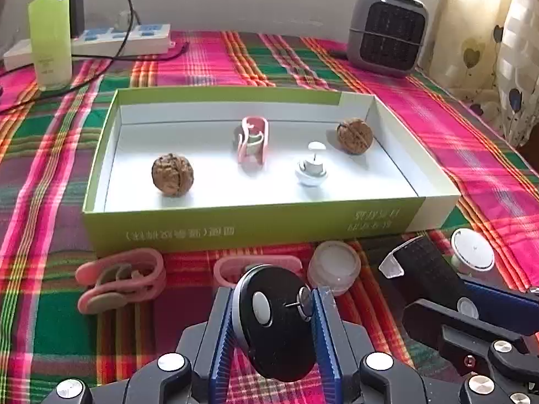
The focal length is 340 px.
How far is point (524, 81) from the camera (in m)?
0.500
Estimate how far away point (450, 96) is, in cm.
48.5
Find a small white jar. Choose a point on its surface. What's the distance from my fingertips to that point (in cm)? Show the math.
Where the fingertips would meet: at (272, 299), depth ≈ 13.1 cm
Small white jar: at (334, 266), depth ≈ 17.8 cm
Ahead = object depth − fingertip depth = 17.8 − 13.1 = 4.7 cm
Right of the fingertips ≈ 3.3 cm
Down from the fingertips ≈ -0.5 cm
Total distance = √(ahead² + right² + down²) = √(4.7² + 3.3² + (-0.5)²) = 5.8 cm
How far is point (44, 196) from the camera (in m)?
0.199
